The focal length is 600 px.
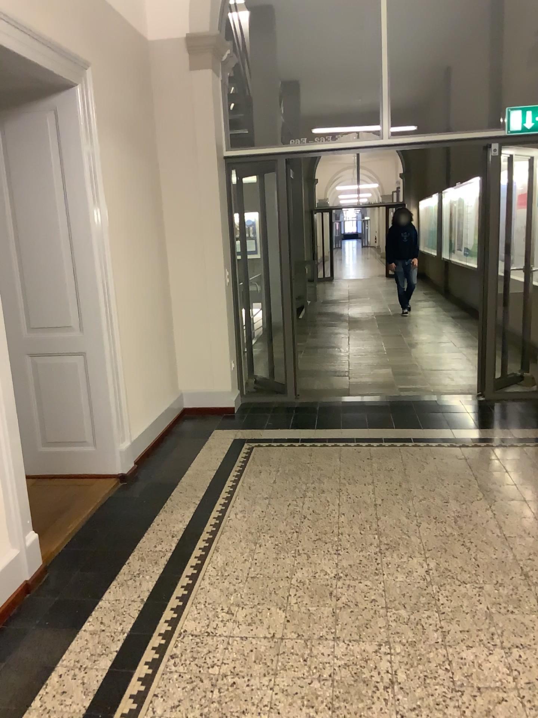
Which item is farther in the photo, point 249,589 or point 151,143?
point 151,143

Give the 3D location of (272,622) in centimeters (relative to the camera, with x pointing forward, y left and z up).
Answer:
(234, -2, -107)

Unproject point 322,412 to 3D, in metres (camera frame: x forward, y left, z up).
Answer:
(4.88, -0.45, -0.50)

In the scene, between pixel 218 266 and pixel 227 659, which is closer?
pixel 227 659

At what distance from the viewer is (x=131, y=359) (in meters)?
4.10

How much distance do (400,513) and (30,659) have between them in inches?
73.8

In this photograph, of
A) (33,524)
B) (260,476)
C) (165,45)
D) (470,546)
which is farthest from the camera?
(165,45)

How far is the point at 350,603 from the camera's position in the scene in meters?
2.43

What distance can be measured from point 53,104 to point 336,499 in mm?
2747

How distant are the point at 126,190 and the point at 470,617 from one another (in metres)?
3.26

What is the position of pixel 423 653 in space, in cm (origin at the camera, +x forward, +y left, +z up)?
(213, -56, -108)

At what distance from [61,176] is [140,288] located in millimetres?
1095

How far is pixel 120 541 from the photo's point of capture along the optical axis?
9.88 ft

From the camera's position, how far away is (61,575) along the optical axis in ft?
8.90

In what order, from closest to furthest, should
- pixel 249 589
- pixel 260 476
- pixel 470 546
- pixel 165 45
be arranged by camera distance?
pixel 249 589, pixel 470 546, pixel 260 476, pixel 165 45

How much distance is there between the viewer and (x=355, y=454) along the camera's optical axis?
4.04m

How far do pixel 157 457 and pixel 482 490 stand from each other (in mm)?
2130

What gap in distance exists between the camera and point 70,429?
377cm

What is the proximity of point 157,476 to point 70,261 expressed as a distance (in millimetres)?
1441

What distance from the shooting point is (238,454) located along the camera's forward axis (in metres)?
4.13

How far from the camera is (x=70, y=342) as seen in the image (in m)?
3.64

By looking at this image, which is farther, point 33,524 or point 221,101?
point 221,101

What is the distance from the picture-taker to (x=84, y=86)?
335 centimetres
